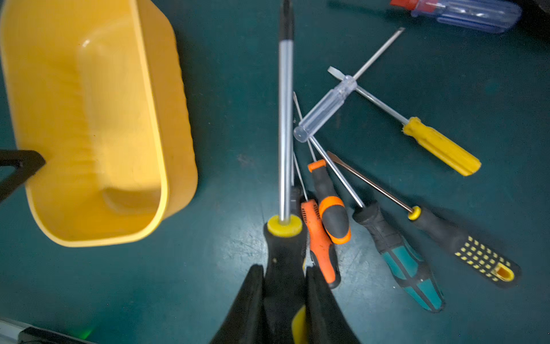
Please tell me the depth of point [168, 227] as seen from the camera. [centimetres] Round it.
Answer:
25 cm
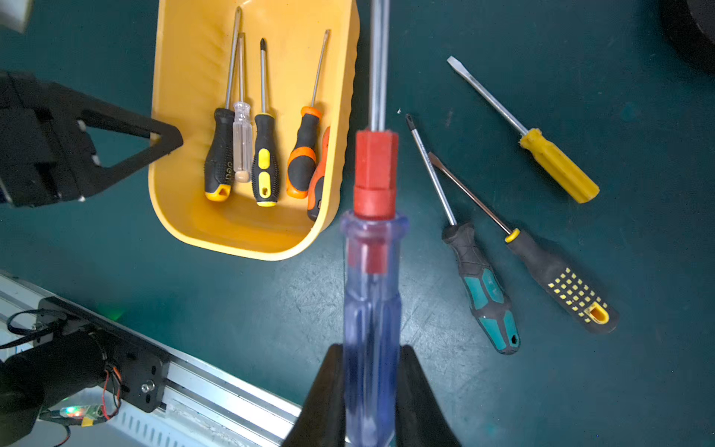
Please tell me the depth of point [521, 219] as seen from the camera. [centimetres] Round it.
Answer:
23 cm
